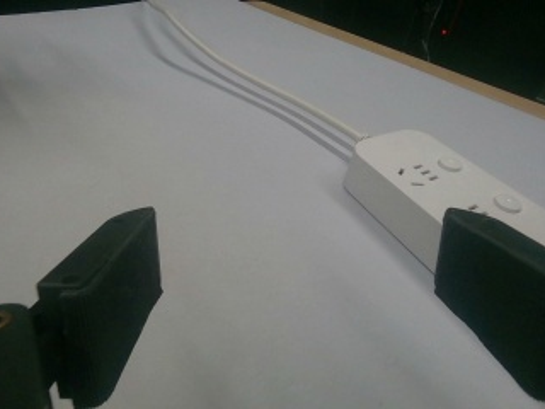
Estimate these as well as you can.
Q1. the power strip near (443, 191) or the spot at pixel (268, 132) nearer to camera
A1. The power strip near (443, 191).

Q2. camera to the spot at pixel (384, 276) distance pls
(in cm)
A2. 20.5cm.

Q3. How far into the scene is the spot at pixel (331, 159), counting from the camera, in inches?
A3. 11.3in.

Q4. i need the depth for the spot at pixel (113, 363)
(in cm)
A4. 6.9cm.

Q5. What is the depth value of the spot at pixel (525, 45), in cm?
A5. 143.5cm.

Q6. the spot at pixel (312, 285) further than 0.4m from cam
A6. No.

